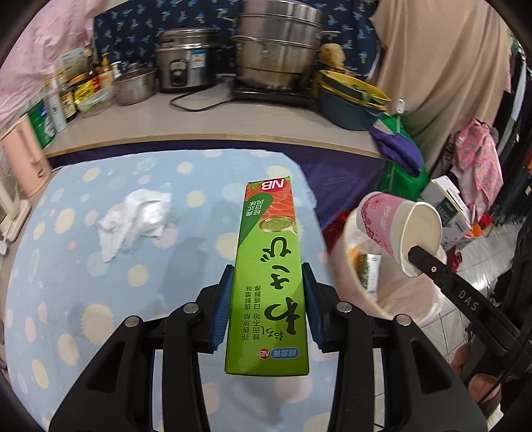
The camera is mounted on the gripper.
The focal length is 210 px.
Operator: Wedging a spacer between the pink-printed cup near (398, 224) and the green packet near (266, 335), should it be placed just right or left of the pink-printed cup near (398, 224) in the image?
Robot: Left
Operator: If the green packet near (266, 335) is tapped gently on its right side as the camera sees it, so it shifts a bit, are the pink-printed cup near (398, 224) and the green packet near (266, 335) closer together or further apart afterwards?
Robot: Further apart
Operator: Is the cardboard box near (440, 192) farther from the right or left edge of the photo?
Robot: Left
